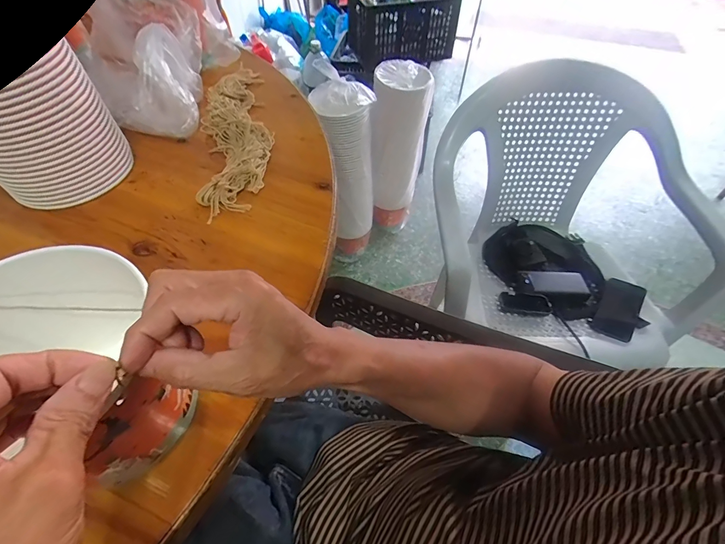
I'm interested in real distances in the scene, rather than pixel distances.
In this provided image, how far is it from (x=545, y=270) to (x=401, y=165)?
59.6cm

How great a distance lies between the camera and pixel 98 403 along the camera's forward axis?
0.601 ft

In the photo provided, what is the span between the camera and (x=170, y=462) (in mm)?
310

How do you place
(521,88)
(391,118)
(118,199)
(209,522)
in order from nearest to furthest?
1. (209,522)
2. (118,199)
3. (521,88)
4. (391,118)

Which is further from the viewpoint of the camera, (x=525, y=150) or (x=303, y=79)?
(x=303, y=79)

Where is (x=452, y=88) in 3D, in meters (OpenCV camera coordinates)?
(0.505, -1.036, 2.057)

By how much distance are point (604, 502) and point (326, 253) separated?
13.50 inches

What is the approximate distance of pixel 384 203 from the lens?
1366mm

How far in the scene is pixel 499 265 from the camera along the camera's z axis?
0.895 metres

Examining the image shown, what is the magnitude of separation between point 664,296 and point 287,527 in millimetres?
1503

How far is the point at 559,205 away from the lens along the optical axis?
92.6cm

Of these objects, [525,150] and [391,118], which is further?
[391,118]

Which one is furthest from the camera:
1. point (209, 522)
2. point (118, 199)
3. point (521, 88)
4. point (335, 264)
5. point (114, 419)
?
point (335, 264)

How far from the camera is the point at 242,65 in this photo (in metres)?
0.701

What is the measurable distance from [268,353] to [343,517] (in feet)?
0.828

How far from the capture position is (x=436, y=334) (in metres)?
0.494

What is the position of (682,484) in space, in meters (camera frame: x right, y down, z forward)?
(0.168, 0.112, 0.192)

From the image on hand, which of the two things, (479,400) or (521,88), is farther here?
(521,88)

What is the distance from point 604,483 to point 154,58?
662 millimetres

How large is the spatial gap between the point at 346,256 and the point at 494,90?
0.741 metres

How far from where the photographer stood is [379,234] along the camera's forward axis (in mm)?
1459

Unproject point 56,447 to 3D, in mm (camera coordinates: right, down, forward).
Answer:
(-127, 73, 152)

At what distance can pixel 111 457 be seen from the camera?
0.813 feet
